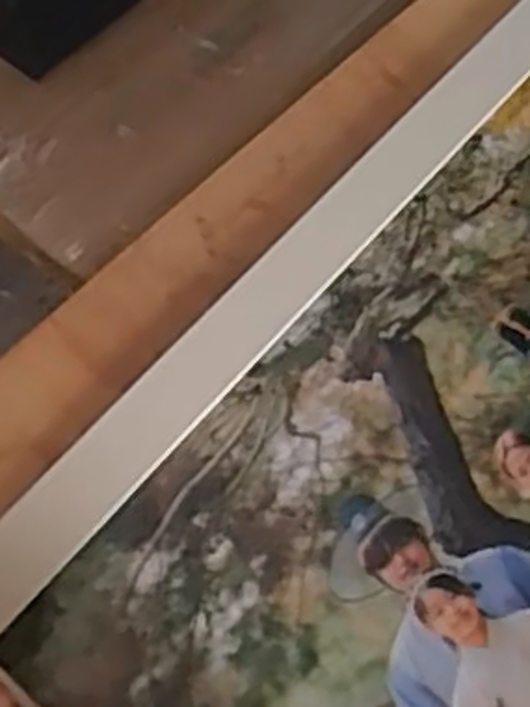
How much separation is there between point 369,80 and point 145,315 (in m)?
0.194

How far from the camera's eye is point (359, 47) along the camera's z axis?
0.617 meters

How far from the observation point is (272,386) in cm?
52.4

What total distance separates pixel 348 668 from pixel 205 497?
0.329 feet

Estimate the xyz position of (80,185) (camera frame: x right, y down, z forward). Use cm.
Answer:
(-10.3, -9.6, 59.8)

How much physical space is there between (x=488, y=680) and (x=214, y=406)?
176 mm

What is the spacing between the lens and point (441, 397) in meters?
0.515

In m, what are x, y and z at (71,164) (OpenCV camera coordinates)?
(-0.110, -0.109, 0.605)

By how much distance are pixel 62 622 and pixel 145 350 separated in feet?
0.435

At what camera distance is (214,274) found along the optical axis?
1.836 ft

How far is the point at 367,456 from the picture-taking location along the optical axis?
1.653 feet

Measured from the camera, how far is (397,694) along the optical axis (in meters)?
0.461

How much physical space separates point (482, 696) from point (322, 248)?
0.230 meters

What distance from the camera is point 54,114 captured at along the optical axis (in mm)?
623

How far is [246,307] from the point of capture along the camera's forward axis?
0.546 m

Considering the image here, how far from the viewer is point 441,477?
1.633ft

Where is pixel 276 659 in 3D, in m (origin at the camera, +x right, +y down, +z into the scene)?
(0.006, 0.129, 0.473)

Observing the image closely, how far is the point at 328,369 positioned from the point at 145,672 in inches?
6.22
